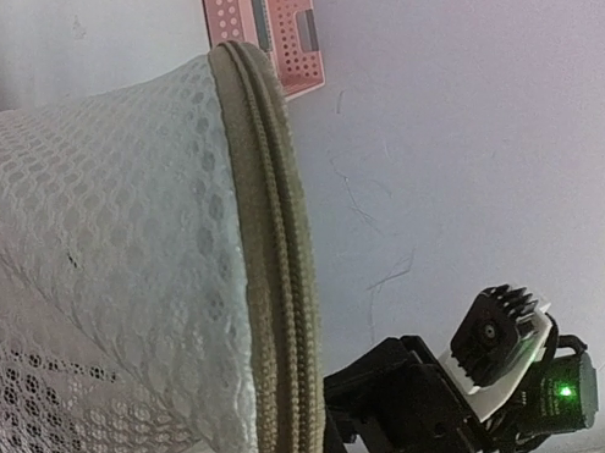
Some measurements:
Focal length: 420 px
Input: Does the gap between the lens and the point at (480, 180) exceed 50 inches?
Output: Nope.
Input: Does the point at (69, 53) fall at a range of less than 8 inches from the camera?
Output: Nope.
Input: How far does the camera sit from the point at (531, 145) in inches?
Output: 25.8 inches.
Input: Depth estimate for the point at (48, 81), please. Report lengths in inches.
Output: 9.5 inches.
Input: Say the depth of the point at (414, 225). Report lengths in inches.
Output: 28.6 inches.
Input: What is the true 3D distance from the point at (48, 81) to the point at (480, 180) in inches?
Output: 26.2 inches.
